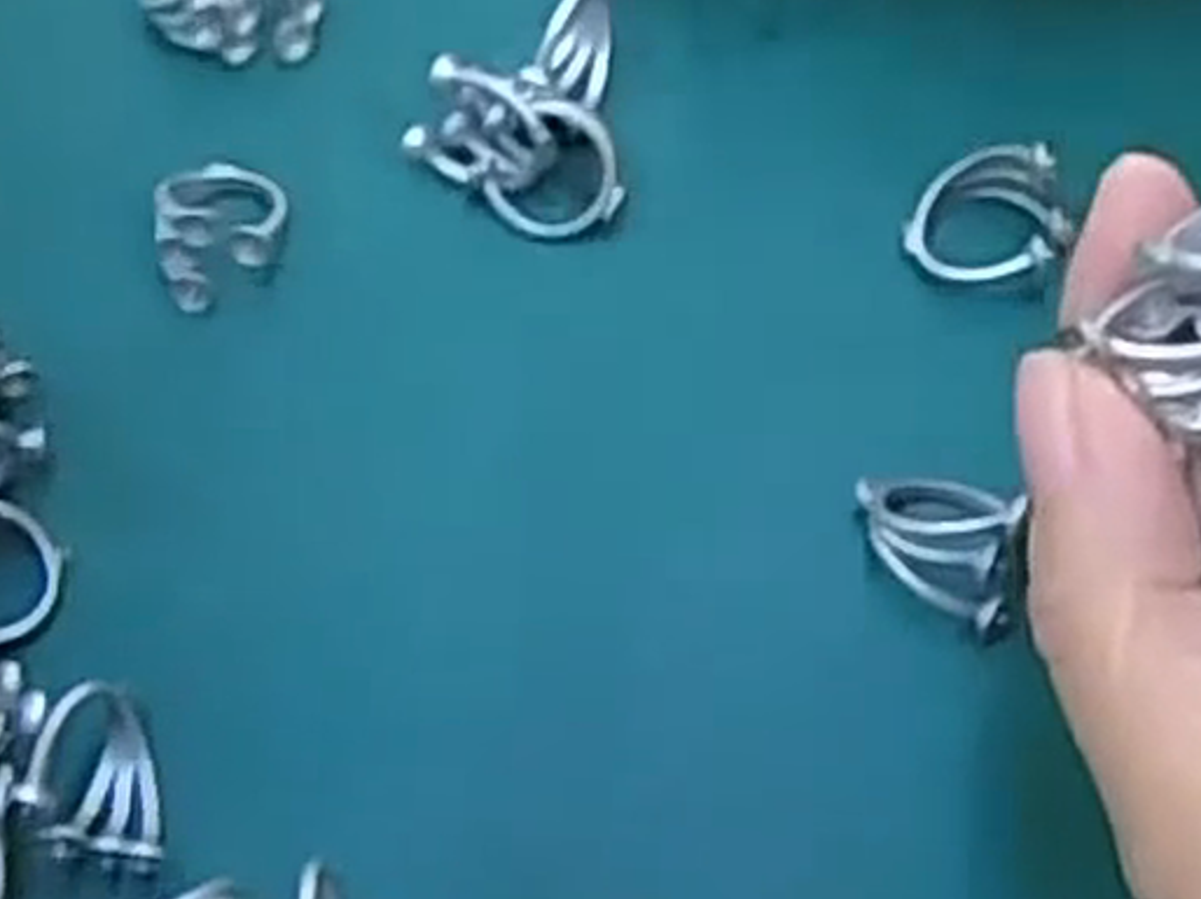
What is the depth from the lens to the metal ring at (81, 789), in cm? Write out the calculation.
Opposite edges: (94, 682), (94, 863)
True size parallel to the image plane ≈ 2.4 cm
Apparent size = 863 − 682 = 181 px
Focal length ≈ 1850 px
Distance from the camera = focal length × true size / apparent size = 1850 × 2.4 / 181 = 24.5 cm
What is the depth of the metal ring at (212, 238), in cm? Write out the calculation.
Opposite edges: (206, 163), (206, 312)
True size parallel to the image plane ≈ 2.3 cm
Apparent size = 312 − 163 = 149 px
Distance from the camera = focal length × true size / apparent size = 1850 × 2.3 / 149 = 28.6 cm
